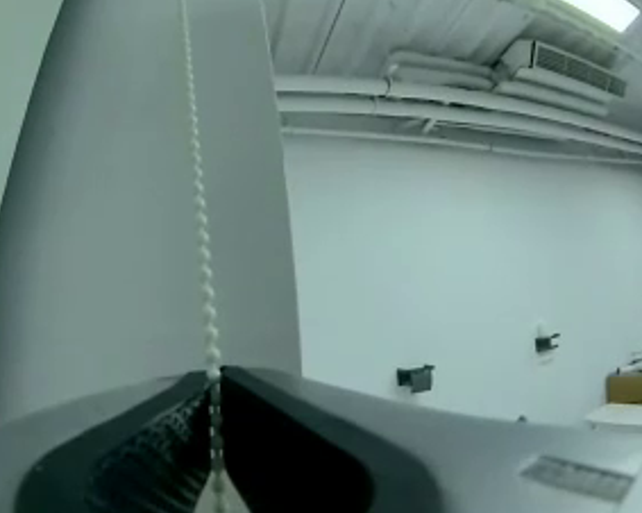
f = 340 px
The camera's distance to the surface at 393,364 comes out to 188 cm.
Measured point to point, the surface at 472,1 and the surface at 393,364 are 195 cm apart.
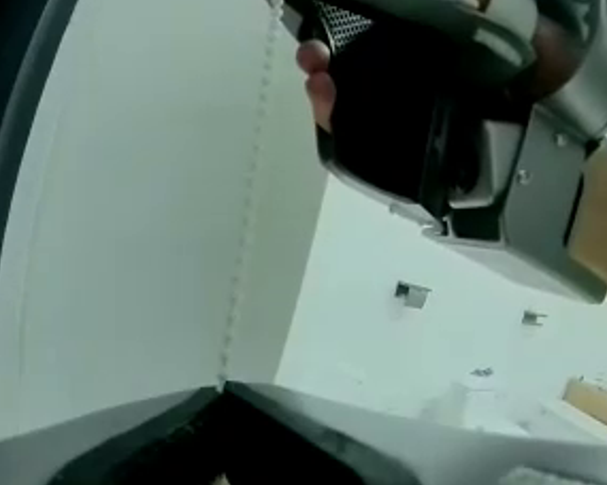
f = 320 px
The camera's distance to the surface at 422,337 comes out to 191 cm.
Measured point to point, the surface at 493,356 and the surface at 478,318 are 28 cm apart.
